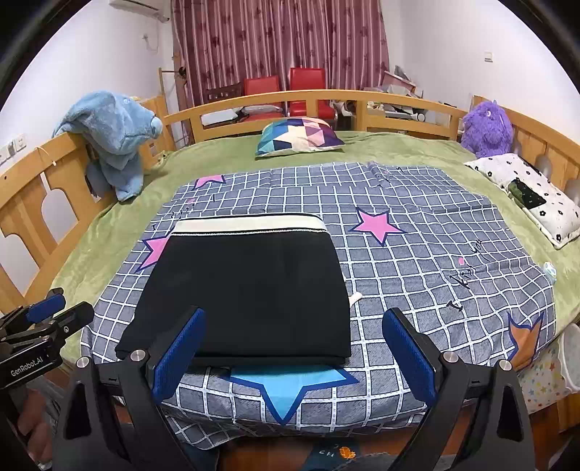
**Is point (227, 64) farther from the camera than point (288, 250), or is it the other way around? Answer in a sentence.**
That's point (227, 64).

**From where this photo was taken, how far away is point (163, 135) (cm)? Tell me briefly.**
Depth: 103.2 centimetres.

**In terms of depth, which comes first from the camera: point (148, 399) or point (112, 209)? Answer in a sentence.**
I'd say point (148, 399).

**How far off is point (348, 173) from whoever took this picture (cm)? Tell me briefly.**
67.0 centimetres, roughly.

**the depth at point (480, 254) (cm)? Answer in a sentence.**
The camera is 36.0 centimetres from point (480, 254).

